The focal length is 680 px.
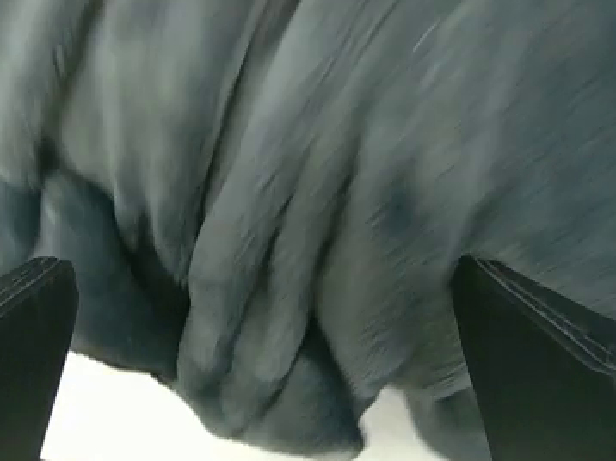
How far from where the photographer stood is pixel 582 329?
0.102 m

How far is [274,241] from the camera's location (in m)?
0.153

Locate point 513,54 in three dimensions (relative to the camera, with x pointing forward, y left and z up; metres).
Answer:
(0.133, -0.041, 0.035)

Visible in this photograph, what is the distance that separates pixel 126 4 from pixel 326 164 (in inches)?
2.11

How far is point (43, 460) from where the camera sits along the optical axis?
319mm

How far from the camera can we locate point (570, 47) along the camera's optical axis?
134 millimetres

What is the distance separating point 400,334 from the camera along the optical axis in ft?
0.544

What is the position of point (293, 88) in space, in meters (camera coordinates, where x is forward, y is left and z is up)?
(0.132, 0.003, 0.028)

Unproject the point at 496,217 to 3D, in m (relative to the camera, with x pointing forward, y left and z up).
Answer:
(0.150, -0.041, 0.003)

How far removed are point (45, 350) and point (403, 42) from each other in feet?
0.307

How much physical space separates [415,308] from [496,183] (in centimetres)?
3.6

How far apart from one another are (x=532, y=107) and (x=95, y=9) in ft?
0.306

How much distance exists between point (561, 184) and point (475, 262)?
0.025 m

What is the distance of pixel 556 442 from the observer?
105 millimetres

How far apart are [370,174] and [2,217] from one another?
91 mm

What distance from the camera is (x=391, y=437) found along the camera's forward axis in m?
0.332

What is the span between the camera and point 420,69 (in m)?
0.133

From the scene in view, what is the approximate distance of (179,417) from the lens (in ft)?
1.053
